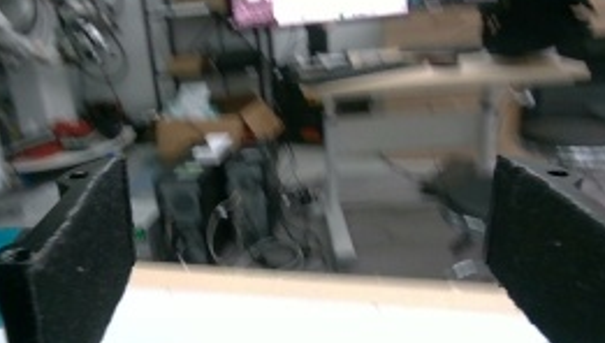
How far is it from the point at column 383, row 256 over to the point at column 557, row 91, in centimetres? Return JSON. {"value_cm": 139.5}
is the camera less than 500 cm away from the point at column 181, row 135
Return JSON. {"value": true}
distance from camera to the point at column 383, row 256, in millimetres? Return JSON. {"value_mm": 1842}
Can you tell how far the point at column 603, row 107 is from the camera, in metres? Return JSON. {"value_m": 2.589}
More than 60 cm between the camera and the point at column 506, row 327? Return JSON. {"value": false}
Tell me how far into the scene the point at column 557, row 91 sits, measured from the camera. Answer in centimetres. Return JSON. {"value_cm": 258.1}
